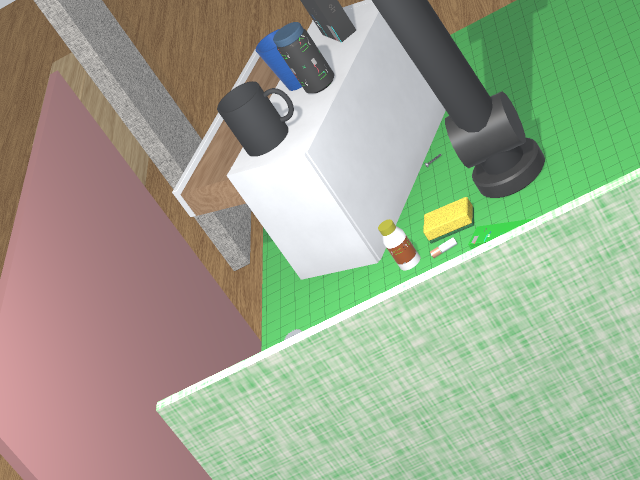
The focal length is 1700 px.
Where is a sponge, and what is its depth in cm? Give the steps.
Location: (448, 220)
Opposite edges: (424, 230), (473, 209)
Size in pixels = √((473 − 424)² + (230 − 209)²) = 53 px
Actual size ≈ 9.5 cm
Distance from the camera = focal length × actual size ÷ size in pixels = 1700 × 9.5 ÷ 53 = 304.7 cm
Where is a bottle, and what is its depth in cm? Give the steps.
Location: (398, 245)
Opposite edges: (383, 221), (412, 266)
Size in pixels = √((412 − 383)² + (266 − 221)²) = 54 px
Actual size ≈ 10.0 cm
Distance from the camera = focal length × actual size ÷ size in pixels = 1700 × 10.0 ÷ 54 = 314.8 cm
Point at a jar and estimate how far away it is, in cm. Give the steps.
Location: (303, 58)
Opposite edges: (283, 26), (324, 88)
Size in pixels = √((324 − 283)² + (88 − 26)²) = 74 px
Actual size ≈ 13.6 cm
Distance from the camera = focal length × actual size ÷ size in pixels = 1700 × 13.6 ÷ 74 = 312.4 cm
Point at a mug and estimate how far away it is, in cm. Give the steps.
Location: (255, 117)
Opposite edges: (240, 85), (280, 142)
Size in pixels = √((280 − 240)² + (142 − 85)²) = 70 px
Actual size ≈ 13.3 cm
Distance from the camera = focal length × actual size ÷ size in pixels = 1700 × 13.3 ÷ 70 = 323.0 cm
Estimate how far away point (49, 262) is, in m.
3.23
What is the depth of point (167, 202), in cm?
528.5
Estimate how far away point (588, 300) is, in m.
2.50
